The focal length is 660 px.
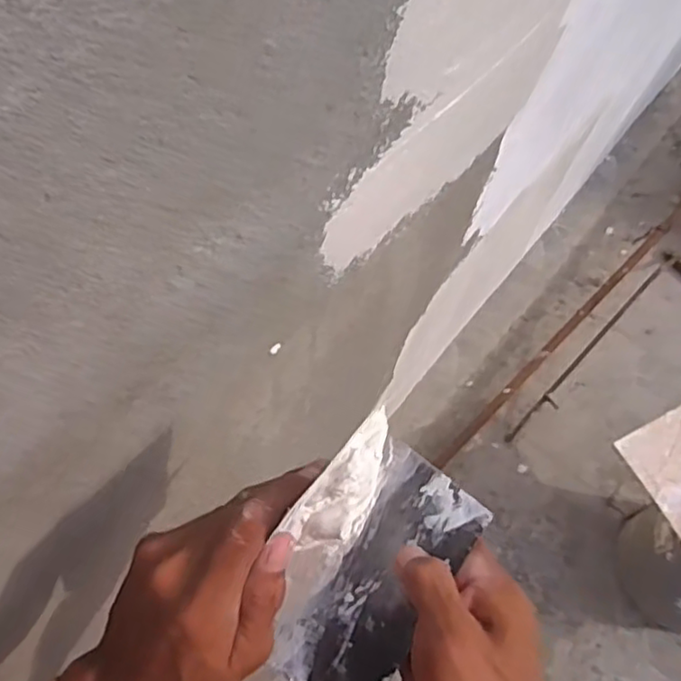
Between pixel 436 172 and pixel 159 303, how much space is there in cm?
33.3

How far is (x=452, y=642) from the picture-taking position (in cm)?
28.4

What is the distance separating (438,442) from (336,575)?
1185 millimetres

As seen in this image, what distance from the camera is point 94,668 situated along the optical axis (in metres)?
0.316

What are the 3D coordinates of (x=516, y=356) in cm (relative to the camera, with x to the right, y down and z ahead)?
(41.2, 3.8, 159.0)

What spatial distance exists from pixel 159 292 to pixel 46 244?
0.087 meters

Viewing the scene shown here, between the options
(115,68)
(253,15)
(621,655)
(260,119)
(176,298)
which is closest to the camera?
(115,68)

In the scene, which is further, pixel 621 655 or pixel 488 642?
pixel 621 655

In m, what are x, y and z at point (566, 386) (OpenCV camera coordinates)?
(0.527, 0.108, 1.581)

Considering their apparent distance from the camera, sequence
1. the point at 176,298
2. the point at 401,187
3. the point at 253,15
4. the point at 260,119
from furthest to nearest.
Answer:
the point at 401,187 > the point at 176,298 > the point at 260,119 > the point at 253,15

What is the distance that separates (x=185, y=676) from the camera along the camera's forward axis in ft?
0.935

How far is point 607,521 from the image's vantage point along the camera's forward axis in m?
1.471

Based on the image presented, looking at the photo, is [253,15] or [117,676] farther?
[117,676]

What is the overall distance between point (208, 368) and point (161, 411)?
4.1 centimetres

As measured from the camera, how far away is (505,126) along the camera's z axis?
2.189 ft

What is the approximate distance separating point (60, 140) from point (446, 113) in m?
0.349

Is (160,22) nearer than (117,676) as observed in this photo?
Yes

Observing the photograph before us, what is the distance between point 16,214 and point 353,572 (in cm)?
24.7

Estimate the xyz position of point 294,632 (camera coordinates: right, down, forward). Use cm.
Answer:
(-2.5, 15.2, 34.4)

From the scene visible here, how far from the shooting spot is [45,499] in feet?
1.115

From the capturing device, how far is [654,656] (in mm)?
1364

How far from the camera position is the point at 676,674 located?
4.457 feet

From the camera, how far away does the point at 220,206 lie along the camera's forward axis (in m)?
0.297
